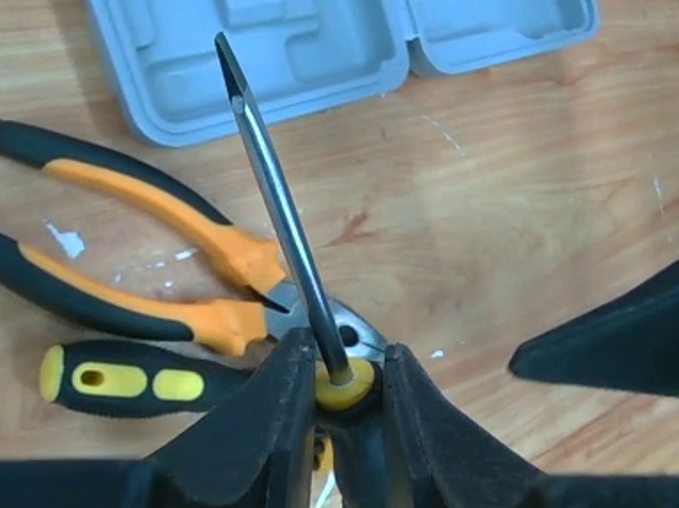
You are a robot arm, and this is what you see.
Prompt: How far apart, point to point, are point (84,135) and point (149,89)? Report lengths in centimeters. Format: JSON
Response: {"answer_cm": 2.8}

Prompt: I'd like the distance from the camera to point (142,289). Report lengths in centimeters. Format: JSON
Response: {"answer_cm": 25.1}

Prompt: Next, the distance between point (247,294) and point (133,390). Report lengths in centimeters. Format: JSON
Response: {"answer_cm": 6.2}

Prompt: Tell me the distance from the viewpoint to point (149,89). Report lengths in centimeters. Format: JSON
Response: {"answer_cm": 24.7}

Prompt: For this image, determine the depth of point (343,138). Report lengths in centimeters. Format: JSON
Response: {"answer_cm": 29.8}

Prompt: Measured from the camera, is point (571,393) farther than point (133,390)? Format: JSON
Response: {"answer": true}

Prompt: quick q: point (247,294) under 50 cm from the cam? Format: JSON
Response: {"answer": true}

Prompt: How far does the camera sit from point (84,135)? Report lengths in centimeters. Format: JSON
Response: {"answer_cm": 24.4}

